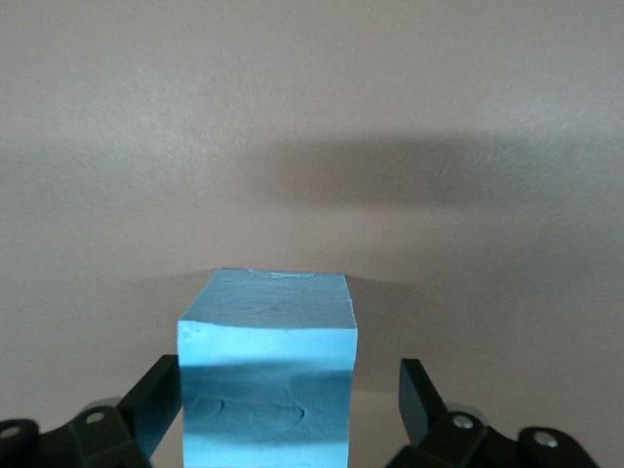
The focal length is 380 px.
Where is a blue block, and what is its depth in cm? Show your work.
Pixel: (267, 338)
Edge pixels: (181, 368), (352, 368)
Span in pixels = 352 - 181 = 171 px
Real span ~ 5.6 cm
Distance = focal length * real span / span in pixels = 380 * 5.6 / 171 = 12.4 cm
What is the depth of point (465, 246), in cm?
17.7
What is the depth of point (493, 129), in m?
0.166
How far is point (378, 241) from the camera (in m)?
0.176
